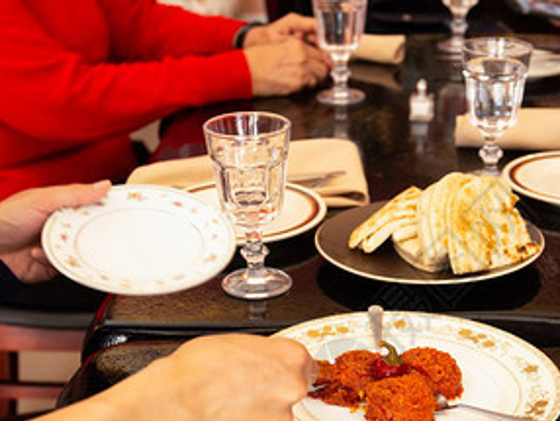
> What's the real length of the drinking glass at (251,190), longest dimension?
about 0.6 feet
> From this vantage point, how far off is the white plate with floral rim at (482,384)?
about 4.5 feet
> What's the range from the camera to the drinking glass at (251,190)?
about 5.1 feet
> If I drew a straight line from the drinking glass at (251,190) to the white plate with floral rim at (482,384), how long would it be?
about 1.1 feet
